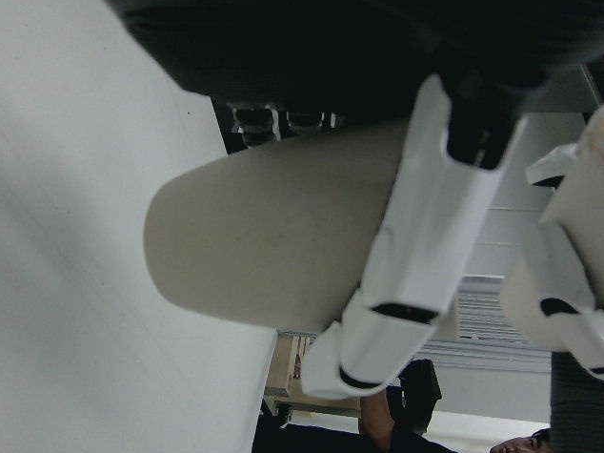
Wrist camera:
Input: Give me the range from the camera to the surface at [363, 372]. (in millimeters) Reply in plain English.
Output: The z-distance from the camera to the surface at [363, 372] is 110 millimeters.
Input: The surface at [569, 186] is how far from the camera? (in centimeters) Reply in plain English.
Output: Along the camera's viewing axis, the surface at [569, 186] is 17.1 centimeters out.
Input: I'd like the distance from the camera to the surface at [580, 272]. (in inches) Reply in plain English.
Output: The estimated depth of the surface at [580, 272] from the camera is 6.1 inches.
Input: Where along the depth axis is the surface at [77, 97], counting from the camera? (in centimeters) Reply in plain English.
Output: From the lens, the surface at [77, 97] is about 42.4 centimeters away.
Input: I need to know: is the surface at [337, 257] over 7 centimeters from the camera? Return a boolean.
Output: true
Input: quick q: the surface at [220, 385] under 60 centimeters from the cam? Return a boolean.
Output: false
